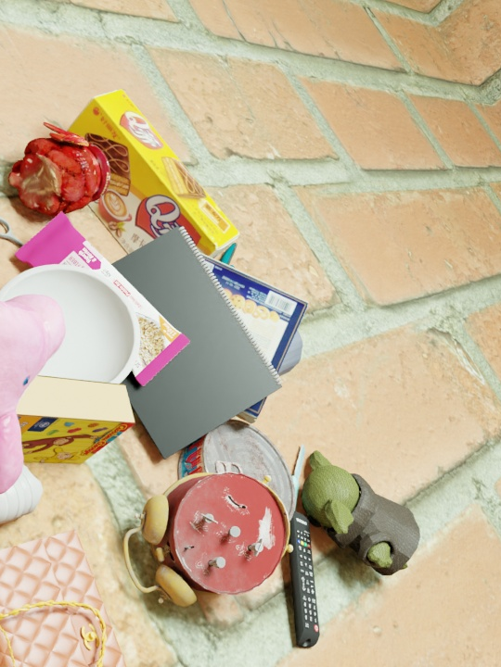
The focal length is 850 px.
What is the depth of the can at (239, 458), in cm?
91.4
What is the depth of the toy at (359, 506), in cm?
98.5
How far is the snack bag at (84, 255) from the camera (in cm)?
89.0
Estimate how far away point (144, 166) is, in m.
0.99
